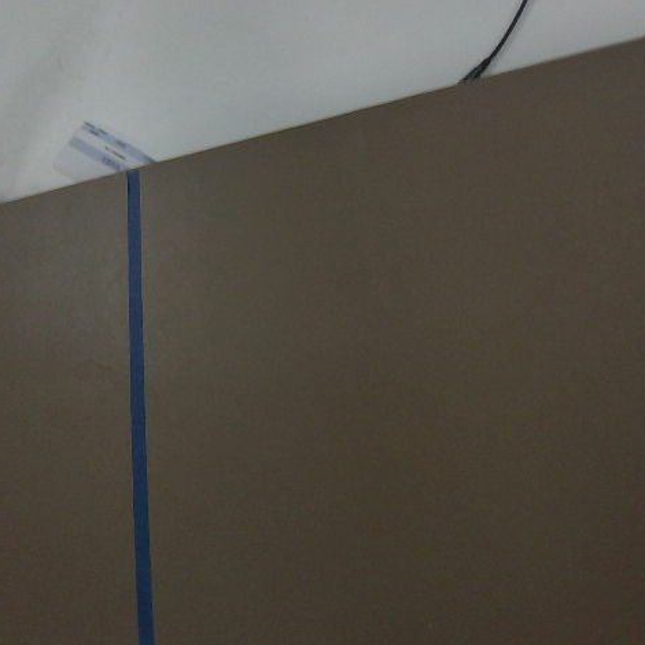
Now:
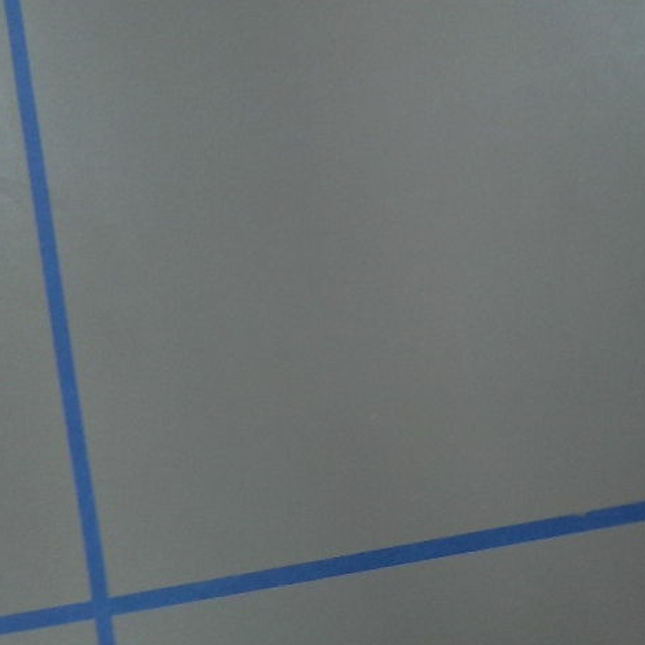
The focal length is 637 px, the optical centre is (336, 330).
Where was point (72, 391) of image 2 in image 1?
[144, 493]
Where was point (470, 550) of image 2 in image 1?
out of view
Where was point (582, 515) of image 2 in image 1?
out of view
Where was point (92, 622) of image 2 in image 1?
out of view
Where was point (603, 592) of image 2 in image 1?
out of view
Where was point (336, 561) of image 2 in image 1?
out of view
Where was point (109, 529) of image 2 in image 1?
[169, 634]
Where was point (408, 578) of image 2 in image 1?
out of view
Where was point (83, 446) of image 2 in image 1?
[150, 549]
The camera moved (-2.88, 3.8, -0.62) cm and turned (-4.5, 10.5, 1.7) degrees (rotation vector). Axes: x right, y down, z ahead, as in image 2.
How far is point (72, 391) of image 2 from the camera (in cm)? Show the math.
Same point in image 1: (144, 493)
Lens distortion: small
Without the rotation = (144, 493) rotated by (4.5, -10.5, -1.7) degrees = (17, 458)
Parallax in y = 458 - 391 = 67 px
Pixels from centre = 458 - 330 = 128 px
Depth = (focal length · move down - pixels from centre · move ahead) / parallax = (637 · 3.8 - 128 · (-0.62)) / 67 = (2420.6 - (-79.36)) / 67 = 2499.96 / 67 = 37.3 cm
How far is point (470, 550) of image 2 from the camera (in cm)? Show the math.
Same point in image 1: out of view, so can't triangulate
Estimated depth ≈ 34.8 cm
